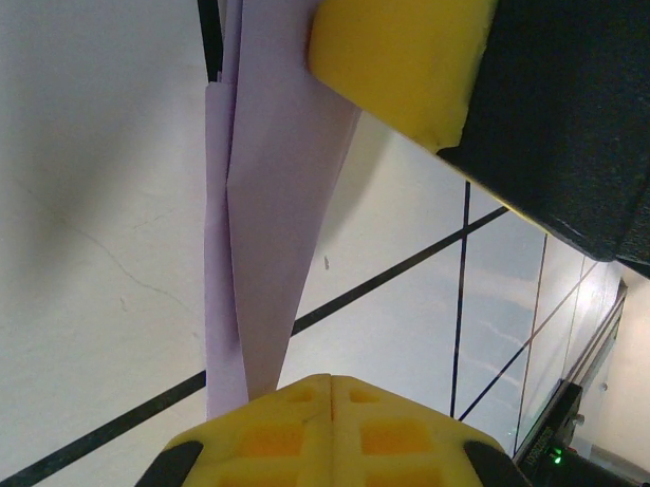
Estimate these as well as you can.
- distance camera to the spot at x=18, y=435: 0.065m
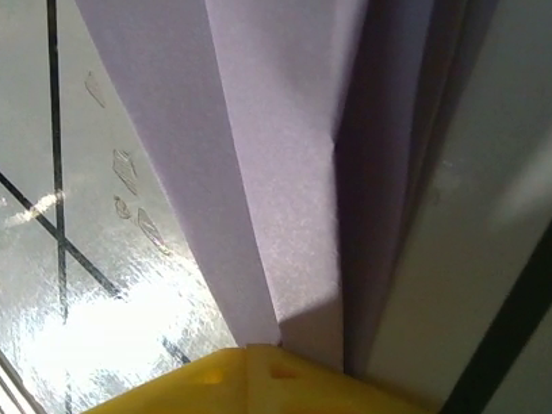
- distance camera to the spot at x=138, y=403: 0.072m
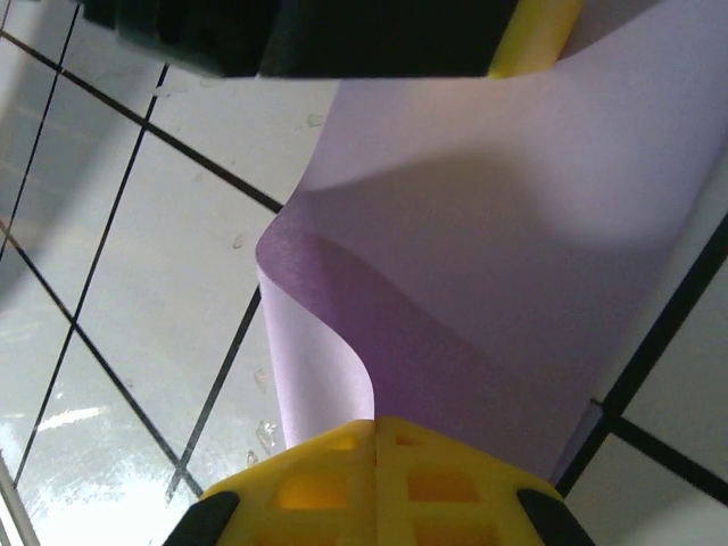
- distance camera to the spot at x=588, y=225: 0.096m
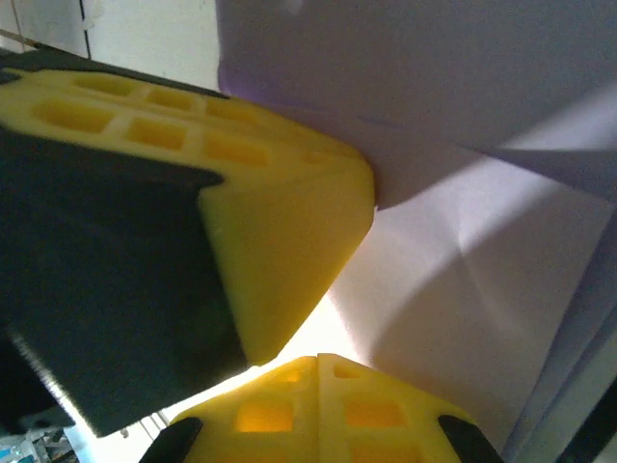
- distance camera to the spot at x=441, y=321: 0.079m
